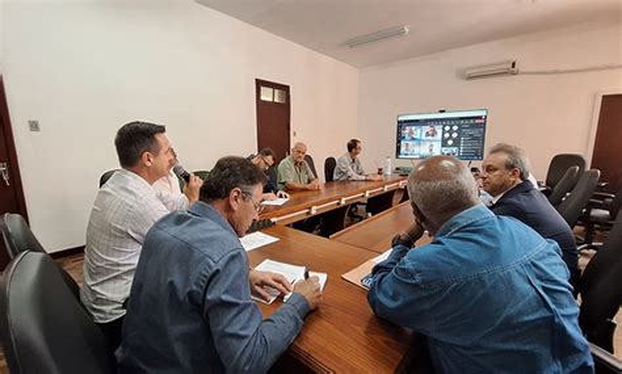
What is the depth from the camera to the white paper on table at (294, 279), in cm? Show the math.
Edge pixels: (254, 269), (325, 284)
Physical size parallel to the image plane ≈ 31.0 cm
Size in the image = sqrt((325 - 254)^2 + (284 - 269)^2) = 73 px
Focal length ≈ 280 px
Distance from the camera = focal length * physical size / size in the image = 280 * 31.0 / 73 = 118.9 cm
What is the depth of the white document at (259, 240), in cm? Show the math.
Edge pixels: (245, 250), (278, 238)
Physical size parallel to the image plane ≈ 19.8 cm
Size in the image = sqrt((278 - 245)^2 + (250 - 238)^2) = 35 px
Distance from the camera = focal length * physical size / size in the image = 280 * 19.8 / 35 = 158.4 cm
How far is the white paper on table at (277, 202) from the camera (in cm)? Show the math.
Edge pixels: (262, 201), (287, 201)
Physical size parallel to the image plane ≈ 21.4 cm
Size in the image = 287 - 262 = 25 px
Distance from the camera = focal length * physical size / size in the image = 280 * 21.4 / 25 = 239.7 cm
